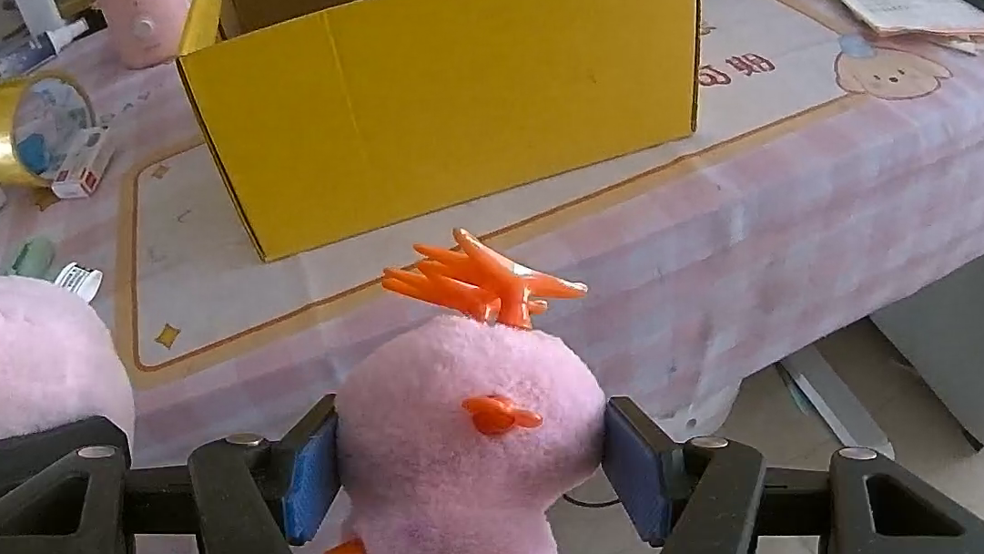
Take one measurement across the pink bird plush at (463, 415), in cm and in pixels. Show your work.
True size ≈ 4.8 cm
Edge pixels: (336, 406), (601, 425)
Size in the image = sqrt((601 - 336)^2 + (425 - 406)^2) = 266 px
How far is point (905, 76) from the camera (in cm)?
37.7
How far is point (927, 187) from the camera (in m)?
0.37
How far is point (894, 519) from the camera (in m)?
0.07
